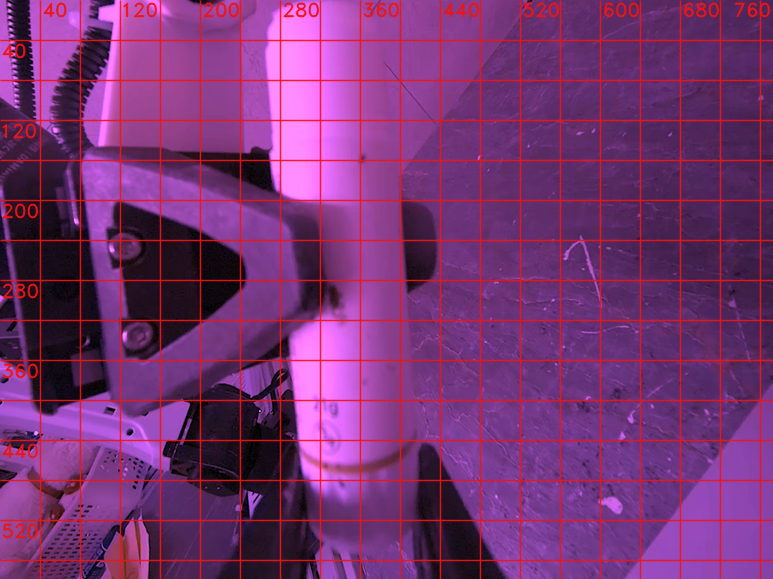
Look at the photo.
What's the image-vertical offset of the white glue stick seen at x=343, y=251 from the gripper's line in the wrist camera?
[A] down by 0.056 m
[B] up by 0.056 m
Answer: [B] up by 0.056 m
